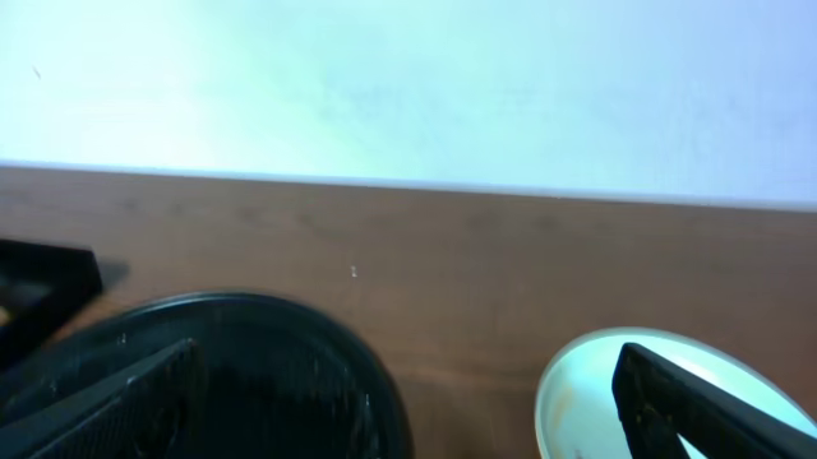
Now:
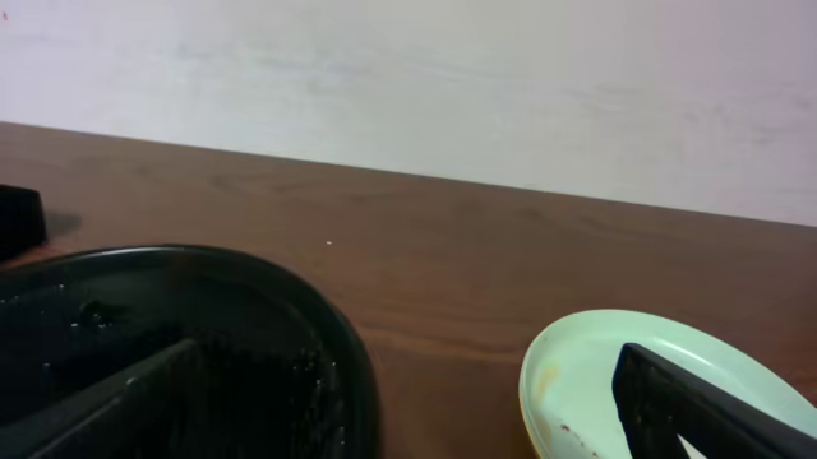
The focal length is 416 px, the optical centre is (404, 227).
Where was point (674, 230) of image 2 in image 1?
[691, 229]
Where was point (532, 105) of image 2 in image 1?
[542, 115]
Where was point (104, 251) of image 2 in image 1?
[155, 304]
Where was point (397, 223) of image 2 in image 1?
[417, 246]
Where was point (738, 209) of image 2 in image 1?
[759, 200]
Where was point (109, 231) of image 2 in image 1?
[155, 278]
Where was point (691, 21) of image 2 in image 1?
[699, 20]
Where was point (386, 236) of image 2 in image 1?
[406, 261]
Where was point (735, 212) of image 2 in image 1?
[757, 203]
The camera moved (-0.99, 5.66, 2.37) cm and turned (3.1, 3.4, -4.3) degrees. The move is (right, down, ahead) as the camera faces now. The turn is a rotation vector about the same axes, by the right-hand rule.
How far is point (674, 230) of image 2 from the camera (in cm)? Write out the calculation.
Match in image 1: (691, 229)
Lens distortion: small
Without the rotation = (691, 229) rotated by (-3.1, -3.4, 4.3) degrees = (655, 271)
Disparity in y = 271 - 230 = 41 px
Pixels from centre = 271 - 227 = 44 px
Depth = (focal length * move down - pixels from centre * move ahead) / disparity = (416 * 5.66 - 44 * 2.37) / 41 = (2354.56 - 104.28) / 41 = 2250.28 / 41 = 54.9 cm
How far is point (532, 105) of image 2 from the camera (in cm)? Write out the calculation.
Match in image 1: (542, 115)
Lens distortion: small
Without the rotation = (542, 115) rotated by (-3.1, -3.4, 4.3) degrees = (520, 150)
Disparity in y = 150 - 105 = 45 px
Pixels from centre = 150 - 227 = -77 px
Depth = (focal length * move down - pixels from centre * move ahead) / disparity = (416 * 5.66 - (-77) * 2.37) / 45 = (2354.56 - (-182.49)) / 45 = 2537.05 / 45 = 56.4 cm
